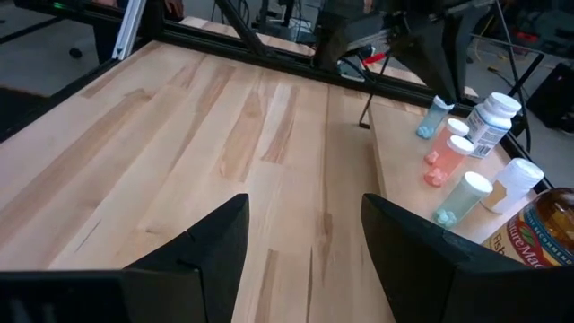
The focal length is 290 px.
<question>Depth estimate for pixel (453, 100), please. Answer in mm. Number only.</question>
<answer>278</answer>
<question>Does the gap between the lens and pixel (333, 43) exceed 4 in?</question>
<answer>Yes.</answer>
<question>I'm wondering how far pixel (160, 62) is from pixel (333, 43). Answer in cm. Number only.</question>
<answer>40.5</answer>
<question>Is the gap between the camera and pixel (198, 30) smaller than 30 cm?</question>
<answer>No.</answer>
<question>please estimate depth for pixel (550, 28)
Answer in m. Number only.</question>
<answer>3.541</answer>
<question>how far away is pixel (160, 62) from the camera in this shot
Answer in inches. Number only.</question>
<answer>21.6</answer>
